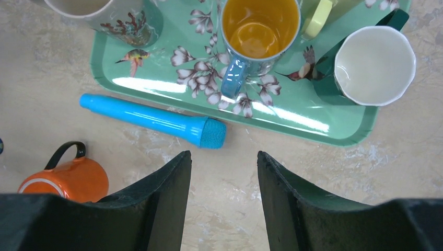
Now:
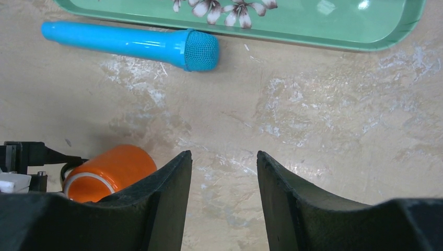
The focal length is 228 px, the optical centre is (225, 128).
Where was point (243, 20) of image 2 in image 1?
[246, 111]
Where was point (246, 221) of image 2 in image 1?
out of view
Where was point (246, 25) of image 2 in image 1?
[248, 115]
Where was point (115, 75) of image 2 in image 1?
[135, 140]
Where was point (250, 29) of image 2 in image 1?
[251, 118]
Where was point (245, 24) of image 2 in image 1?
[247, 114]
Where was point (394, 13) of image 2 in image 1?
[356, 120]
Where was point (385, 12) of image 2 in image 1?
[350, 119]
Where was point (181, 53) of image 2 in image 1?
[198, 137]
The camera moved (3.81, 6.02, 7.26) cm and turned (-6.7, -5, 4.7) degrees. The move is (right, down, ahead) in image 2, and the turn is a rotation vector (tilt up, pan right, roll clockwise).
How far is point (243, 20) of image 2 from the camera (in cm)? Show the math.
Match in image 1: (246, 111)
Lens distortion: small
Without the rotation = (246, 111) rotated by (6.7, 5, -4.7) degrees = (264, 81)
Disparity in y = 81 - 20 = 61 px
Pixels from centre = 81 - 128 = -47 px
Depth = (focal length * move down - pixels from centre * move ahead) / disparity = (228 * 6.02 - (-47) * 7.26) / 61 = (1372.56 - (-341.22)) / 61 = 1713.78 / 61 = 28.1 cm
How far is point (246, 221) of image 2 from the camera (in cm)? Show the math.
Match in image 1: out of view, so can't triangulate
Depth by eye: about 33.4 cm
